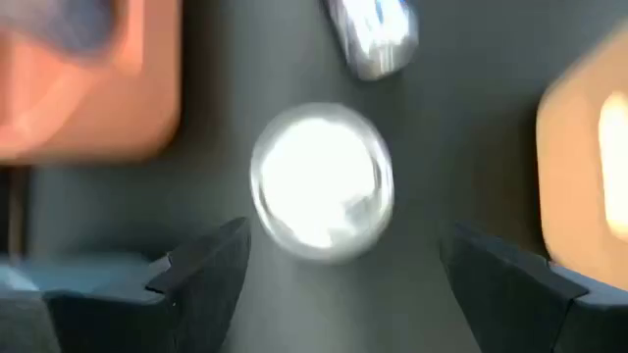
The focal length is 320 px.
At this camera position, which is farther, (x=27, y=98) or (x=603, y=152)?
(x=27, y=98)

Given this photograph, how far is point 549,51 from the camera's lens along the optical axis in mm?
244

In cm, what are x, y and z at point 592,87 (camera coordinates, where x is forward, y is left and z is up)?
(17.0, -14.9, 5.0)

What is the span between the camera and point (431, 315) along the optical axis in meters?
0.236

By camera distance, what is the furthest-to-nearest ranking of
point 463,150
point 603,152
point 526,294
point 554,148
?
point 463,150 > point 554,148 > point 603,152 > point 526,294

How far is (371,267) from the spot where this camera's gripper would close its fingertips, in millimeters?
145

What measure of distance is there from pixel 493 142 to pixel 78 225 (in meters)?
0.342

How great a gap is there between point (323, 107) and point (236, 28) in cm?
10.1

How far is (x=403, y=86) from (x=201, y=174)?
17.7 cm

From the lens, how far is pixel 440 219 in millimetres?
241

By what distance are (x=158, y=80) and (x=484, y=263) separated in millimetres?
232

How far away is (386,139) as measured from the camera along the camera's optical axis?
249 mm

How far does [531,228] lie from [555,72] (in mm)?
122

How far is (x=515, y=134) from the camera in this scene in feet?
0.790

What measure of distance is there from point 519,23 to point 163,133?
293 millimetres

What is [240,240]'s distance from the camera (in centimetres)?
9.5

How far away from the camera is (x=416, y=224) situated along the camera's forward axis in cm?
24.2

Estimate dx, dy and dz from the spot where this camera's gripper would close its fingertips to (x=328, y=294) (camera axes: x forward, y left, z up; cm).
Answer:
(13.4, 0.2, -6.9)

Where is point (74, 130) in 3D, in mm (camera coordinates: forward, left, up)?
(174, 135, 27)

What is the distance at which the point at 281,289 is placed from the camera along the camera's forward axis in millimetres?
247

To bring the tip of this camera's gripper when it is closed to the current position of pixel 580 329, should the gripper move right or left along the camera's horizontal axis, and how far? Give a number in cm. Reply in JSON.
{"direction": "right", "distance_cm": 3.6}

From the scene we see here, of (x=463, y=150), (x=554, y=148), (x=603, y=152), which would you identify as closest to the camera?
(x=603, y=152)

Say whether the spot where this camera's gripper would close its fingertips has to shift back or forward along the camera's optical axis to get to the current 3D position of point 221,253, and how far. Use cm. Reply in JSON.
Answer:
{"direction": "back", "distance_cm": 2.9}

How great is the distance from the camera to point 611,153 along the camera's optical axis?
0.155 meters

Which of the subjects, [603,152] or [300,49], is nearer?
[603,152]

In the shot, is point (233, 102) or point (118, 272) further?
point (233, 102)

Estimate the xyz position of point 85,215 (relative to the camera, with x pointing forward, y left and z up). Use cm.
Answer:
(26.4, 19.4, -3.0)
